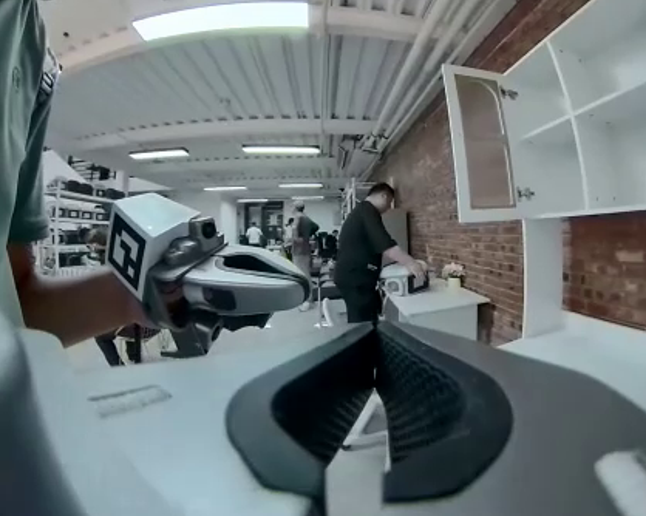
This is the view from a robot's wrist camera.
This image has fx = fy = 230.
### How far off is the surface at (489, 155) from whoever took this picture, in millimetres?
Estimated at 691 millimetres.

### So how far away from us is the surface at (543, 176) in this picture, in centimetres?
Its depth is about 66.9 centimetres.

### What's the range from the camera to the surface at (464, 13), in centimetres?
73.7 centimetres.

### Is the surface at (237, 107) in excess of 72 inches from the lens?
Yes

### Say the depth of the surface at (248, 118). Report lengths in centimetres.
It's roughly 323.3 centimetres from the lens.

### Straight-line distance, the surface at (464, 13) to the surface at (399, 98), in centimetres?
Approximately 129.2 centimetres.

